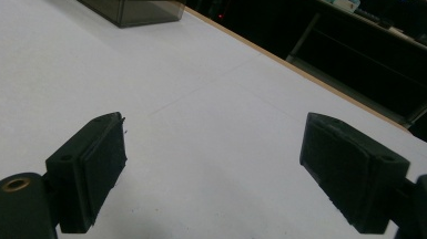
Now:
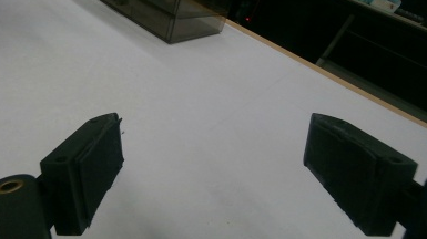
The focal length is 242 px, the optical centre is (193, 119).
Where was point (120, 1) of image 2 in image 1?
out of view
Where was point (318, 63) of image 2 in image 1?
[288, 59]
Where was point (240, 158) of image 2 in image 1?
[182, 143]
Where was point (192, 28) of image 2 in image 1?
[146, 12]
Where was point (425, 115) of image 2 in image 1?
[382, 110]
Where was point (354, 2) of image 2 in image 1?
[319, 1]
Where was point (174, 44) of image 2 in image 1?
[126, 29]
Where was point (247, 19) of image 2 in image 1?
[220, 16]
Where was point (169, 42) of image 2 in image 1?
[119, 26]
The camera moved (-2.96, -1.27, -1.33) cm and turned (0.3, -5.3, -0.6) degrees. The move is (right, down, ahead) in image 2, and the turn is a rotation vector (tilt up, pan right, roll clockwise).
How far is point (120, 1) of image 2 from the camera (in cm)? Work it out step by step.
In image 1: out of view, so can't triangulate
Depth by eye ≈ 34.6 cm
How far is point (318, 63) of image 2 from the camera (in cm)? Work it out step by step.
In image 1: (288, 59)
Lens distortion: small
Corrected for the turn = (288, 59) rotated by (-0.3, 5.3, 0.6) degrees = (315, 59)
Disparity in y = 59 - 63 = -4 px, too small to triangulate
Depth by eye ≈ 149.4 cm
